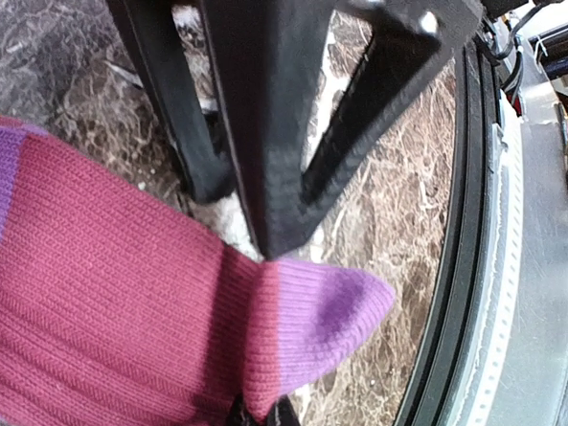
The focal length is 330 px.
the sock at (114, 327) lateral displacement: left by 1.5 in
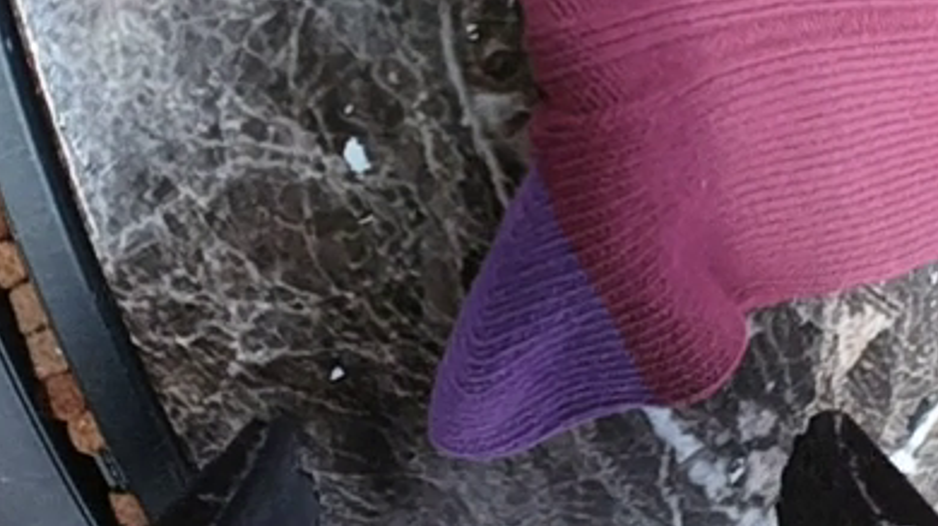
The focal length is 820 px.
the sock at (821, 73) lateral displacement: right by 1.7 in
